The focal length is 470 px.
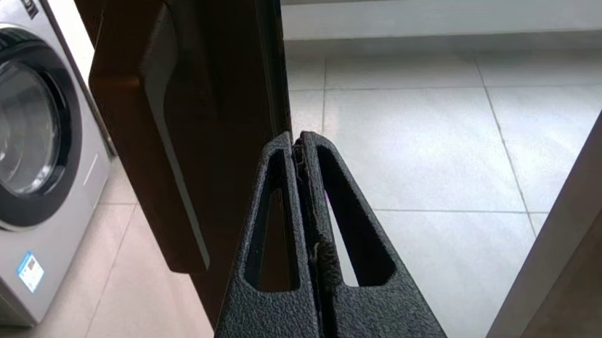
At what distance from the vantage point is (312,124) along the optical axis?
5.619 feet

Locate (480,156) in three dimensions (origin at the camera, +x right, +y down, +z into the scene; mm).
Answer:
(581, -41, 1577)

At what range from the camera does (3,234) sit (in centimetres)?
99.6

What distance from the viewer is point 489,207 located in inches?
56.92

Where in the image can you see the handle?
(155, 117)

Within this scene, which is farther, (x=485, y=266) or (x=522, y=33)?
(x=522, y=33)

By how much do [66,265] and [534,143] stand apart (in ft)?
4.911

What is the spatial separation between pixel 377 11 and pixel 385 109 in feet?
1.468

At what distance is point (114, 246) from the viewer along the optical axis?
133.2 centimetres

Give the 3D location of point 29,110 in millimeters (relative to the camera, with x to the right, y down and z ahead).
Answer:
(-638, -137, 1036)

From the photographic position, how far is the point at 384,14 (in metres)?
1.905

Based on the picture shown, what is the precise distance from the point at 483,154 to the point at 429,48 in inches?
22.31

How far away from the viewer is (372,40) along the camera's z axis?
1981mm

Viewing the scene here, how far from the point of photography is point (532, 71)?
1.817 meters

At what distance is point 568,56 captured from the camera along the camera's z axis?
1.851m

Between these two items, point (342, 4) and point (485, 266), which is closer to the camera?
point (485, 266)

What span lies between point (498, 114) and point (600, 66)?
0.471 metres
